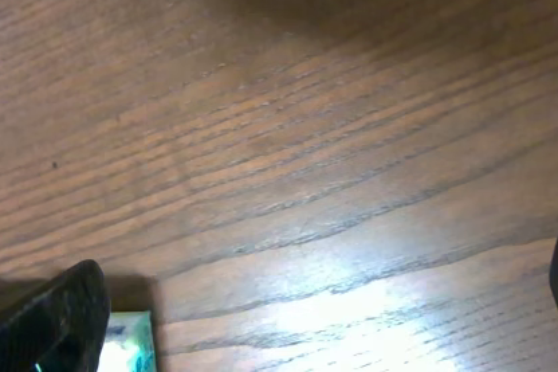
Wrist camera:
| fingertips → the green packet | 5 inches |
